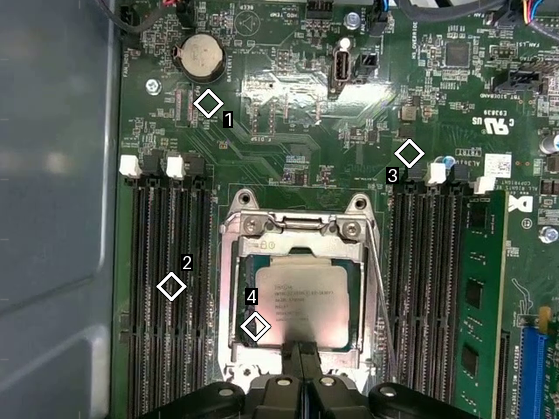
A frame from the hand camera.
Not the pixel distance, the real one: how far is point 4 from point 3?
4.3 in.
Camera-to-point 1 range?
6.6 in.
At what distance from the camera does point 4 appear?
6.1 in.
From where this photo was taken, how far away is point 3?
6.6 in.
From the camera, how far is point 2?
6.6 in.
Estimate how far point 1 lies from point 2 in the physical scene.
3.6 in.
